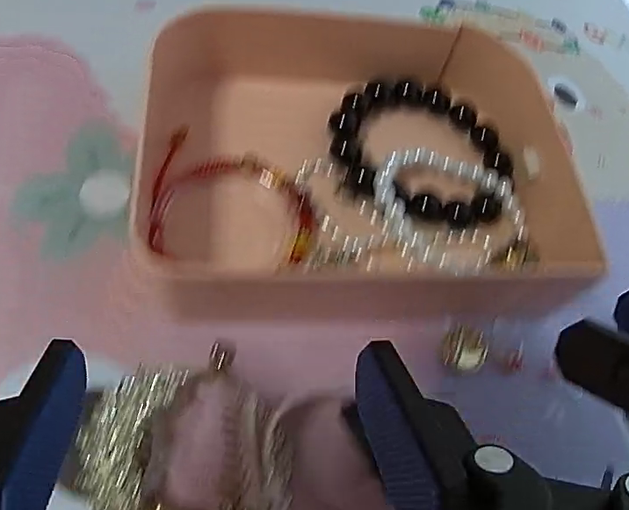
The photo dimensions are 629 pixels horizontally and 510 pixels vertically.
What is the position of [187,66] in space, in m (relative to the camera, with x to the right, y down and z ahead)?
(-0.057, -0.087, 0.234)

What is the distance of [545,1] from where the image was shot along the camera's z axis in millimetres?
368

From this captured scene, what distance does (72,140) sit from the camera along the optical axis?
0.742ft

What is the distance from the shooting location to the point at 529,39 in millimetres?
335

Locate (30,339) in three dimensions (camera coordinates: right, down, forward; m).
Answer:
(-0.106, 0.034, 0.183)

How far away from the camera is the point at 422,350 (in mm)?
215

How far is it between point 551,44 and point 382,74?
0.165 m

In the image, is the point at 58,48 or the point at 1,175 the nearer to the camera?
the point at 1,175

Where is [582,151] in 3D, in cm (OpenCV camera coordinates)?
(16.3, -5.7, 29.2)

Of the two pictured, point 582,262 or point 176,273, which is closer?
point 176,273

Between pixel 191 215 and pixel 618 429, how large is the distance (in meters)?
0.220

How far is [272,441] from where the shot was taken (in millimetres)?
179

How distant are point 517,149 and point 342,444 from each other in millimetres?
159

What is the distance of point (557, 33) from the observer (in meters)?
0.348

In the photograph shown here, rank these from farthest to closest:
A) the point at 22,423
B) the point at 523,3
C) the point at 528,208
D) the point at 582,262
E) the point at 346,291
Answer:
the point at 523,3
the point at 528,208
the point at 582,262
the point at 346,291
the point at 22,423

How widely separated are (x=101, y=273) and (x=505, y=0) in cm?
33.7

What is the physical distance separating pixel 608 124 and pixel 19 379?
0.357m

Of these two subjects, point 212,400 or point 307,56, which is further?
point 307,56

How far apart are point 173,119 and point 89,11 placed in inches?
4.24

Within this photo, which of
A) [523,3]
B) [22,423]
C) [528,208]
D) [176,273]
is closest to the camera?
[22,423]

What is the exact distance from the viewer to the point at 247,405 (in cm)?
18.6

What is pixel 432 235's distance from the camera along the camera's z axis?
232mm

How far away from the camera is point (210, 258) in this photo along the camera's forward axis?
21.1 centimetres
